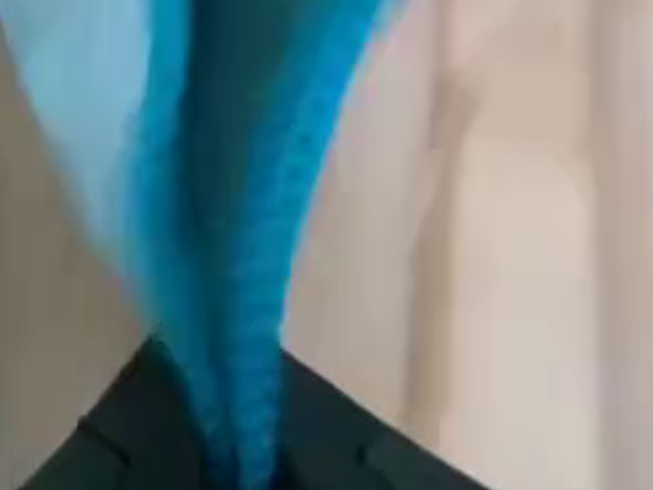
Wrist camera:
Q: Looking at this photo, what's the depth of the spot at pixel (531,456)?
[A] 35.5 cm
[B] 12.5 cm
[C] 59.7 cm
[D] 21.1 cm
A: [D] 21.1 cm
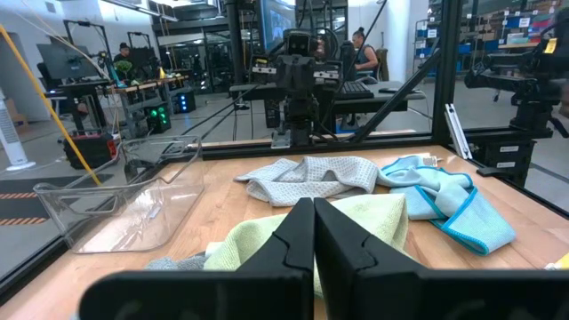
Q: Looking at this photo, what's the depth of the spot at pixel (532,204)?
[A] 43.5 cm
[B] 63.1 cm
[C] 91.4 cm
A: [A] 43.5 cm
